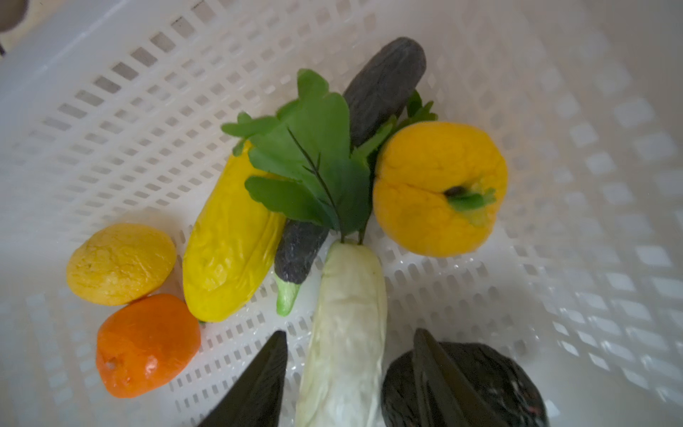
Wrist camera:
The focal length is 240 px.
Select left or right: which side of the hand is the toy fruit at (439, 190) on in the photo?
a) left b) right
b
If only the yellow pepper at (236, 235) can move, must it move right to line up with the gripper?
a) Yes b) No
a
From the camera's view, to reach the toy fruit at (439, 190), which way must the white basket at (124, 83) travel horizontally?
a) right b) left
a
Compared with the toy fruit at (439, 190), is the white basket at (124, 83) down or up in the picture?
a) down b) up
b
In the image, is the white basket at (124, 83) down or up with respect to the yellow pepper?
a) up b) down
a
